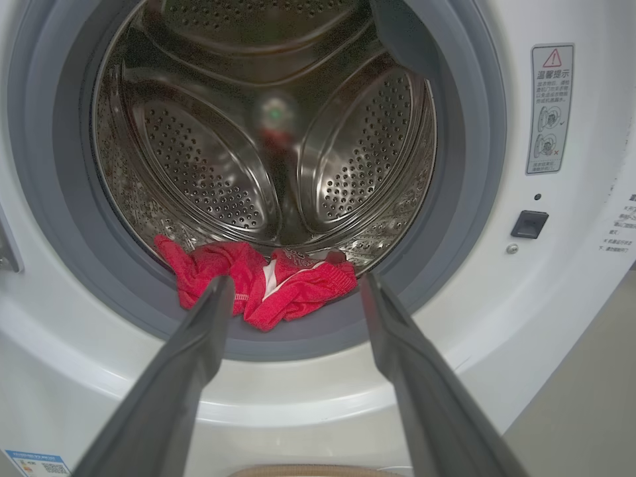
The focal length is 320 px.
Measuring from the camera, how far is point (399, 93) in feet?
1.74

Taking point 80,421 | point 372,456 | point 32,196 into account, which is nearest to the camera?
point 32,196

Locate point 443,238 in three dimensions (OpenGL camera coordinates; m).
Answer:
(0.098, -0.001, -0.259)

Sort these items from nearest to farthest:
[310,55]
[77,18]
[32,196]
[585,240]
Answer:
[77,18], [32,196], [585,240], [310,55]

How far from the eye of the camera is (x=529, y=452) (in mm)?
580

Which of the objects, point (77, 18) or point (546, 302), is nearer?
point (77, 18)

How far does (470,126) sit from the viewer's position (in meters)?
0.22

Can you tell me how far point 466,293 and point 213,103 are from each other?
47.5 centimetres

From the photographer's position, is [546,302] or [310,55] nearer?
[546,302]

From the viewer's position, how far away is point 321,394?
0.34 m

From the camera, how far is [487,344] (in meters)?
0.30

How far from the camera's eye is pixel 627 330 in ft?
3.14

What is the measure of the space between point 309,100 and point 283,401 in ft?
1.45

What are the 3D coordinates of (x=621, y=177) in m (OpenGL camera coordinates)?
(0.206, 0.042, -0.225)

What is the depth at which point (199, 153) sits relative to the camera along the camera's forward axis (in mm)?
575

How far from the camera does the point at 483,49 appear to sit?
196mm

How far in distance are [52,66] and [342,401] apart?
370mm

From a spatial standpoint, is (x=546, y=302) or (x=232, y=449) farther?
(x=232, y=449)

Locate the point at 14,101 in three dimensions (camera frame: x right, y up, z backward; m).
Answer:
(-0.185, 0.085, -0.182)

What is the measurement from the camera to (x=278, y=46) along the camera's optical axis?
48.5 centimetres

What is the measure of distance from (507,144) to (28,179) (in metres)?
0.33

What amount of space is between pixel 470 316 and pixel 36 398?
42.9 centimetres

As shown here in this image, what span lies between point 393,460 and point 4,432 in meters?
0.46
